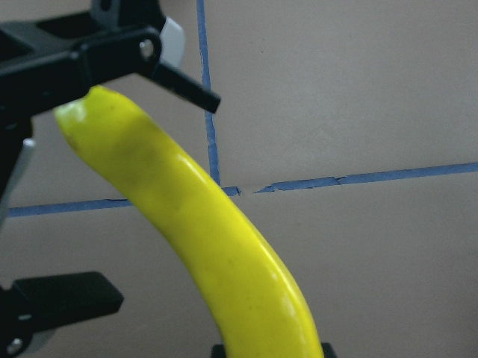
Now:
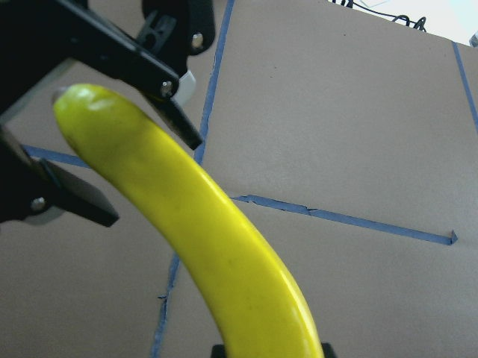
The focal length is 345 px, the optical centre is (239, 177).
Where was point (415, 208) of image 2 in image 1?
[451, 140]
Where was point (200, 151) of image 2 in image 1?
[214, 155]
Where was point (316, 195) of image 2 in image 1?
[340, 162]
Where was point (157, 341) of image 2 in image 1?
hidden
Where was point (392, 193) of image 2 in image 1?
[422, 132]
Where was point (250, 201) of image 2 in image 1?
[276, 189]
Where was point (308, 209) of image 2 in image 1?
[336, 178]
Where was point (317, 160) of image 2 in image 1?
[333, 124]
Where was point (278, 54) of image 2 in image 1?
[262, 24]
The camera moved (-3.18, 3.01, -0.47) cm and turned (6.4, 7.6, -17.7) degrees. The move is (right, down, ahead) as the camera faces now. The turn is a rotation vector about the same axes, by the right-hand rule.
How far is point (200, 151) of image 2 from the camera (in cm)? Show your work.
Match in image 1: (214, 155)
Lens distortion: small
With the camera's turn undone = (214, 155) rotated by (-6.4, -7.6, 17.7) degrees = (170, 179)
Parallax in x = 170 - 200 = -30 px
Pixels from centre = 170 - 239 = -69 px
Depth = (focal length * move right - pixels from centre * move ahead) / parallax = (345 * (-3.18) - (-69) * (-0.47)) / (-30) = (-1097.1 - 32.43) / (-30) = -1129.53 / (-30) = 37.7 cm
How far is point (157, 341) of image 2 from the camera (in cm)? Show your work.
Match in image 1: hidden, so can't triangulate
Estimated depth: about 27.7 cm
